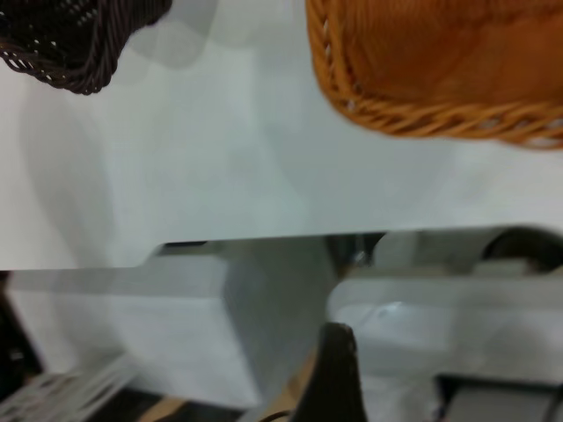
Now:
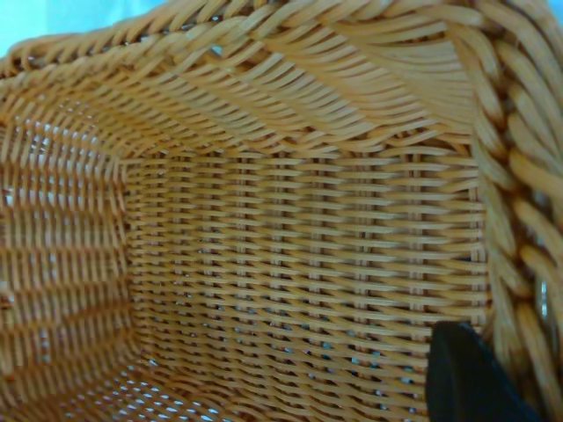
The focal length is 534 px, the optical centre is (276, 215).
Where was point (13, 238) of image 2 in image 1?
out of view
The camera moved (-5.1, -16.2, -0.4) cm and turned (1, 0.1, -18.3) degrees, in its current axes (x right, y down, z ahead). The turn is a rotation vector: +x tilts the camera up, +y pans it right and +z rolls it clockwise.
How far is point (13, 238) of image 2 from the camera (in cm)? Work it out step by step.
Match in image 1: out of view, so can't triangulate
Depth by eye ≈ 29.2 cm
